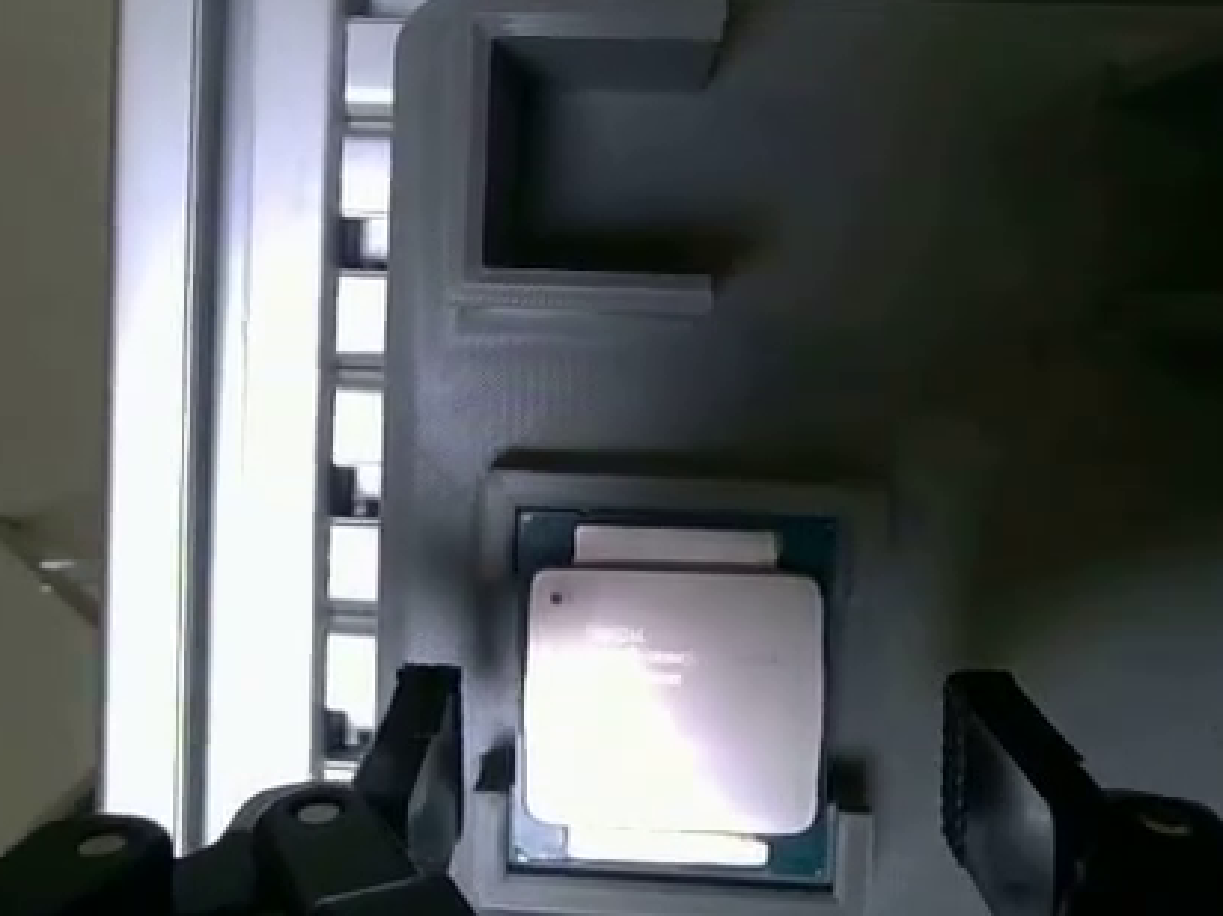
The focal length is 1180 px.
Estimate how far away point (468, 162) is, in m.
0.137
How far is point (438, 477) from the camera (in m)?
0.176
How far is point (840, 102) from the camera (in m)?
0.171
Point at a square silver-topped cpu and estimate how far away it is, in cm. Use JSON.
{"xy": [673, 679], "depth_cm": 16.1}
